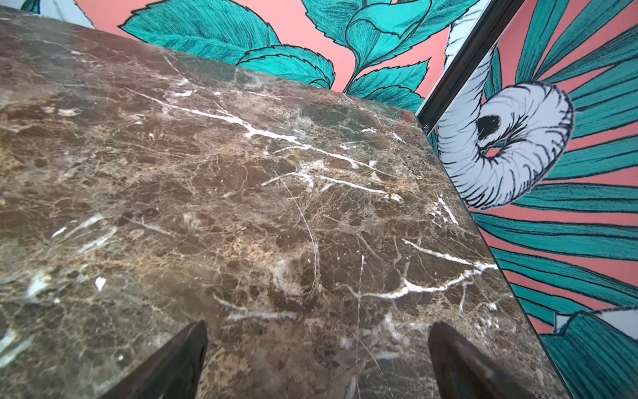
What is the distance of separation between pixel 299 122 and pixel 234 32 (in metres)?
0.191

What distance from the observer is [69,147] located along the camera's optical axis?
194 mm

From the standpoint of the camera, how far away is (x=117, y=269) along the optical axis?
0.152 meters

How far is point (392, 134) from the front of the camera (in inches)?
14.13

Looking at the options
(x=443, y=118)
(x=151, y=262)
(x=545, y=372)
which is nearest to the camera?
(x=151, y=262)

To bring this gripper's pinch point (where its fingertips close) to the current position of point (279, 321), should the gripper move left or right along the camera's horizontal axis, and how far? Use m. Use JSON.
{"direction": "left", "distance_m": 0.025}

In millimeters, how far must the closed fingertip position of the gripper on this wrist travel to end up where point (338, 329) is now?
84

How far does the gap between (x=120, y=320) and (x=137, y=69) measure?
0.934ft

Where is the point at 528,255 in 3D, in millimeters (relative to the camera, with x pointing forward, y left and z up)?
(288, -274, -60)

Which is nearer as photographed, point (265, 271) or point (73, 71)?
point (265, 271)

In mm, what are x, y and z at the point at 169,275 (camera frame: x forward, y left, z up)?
(159, 104, -46)

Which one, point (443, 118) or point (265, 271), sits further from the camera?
point (443, 118)

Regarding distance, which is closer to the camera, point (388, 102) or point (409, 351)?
point (409, 351)

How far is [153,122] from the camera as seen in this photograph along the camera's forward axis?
23.6 centimetres

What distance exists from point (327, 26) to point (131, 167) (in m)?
0.338

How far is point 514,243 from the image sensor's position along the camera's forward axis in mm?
305

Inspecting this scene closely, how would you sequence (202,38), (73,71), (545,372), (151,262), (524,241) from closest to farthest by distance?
(151,262)
(545,372)
(73,71)
(524,241)
(202,38)

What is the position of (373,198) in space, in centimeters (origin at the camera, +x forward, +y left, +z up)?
(26.1, -6.7, 0.7)

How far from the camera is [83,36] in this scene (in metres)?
0.288

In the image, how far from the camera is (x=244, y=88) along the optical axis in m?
0.318

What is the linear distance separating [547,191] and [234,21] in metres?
0.487

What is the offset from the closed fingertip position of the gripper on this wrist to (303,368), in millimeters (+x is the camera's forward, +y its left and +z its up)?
(54, 7, -50)

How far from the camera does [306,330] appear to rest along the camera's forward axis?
0.162m

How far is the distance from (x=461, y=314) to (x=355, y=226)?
120 millimetres

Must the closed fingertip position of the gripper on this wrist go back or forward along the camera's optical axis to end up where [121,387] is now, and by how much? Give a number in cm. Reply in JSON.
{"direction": "back", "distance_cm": 3.1}

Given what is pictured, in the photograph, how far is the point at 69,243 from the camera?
0.503 feet

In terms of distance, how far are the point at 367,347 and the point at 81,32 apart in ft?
1.568
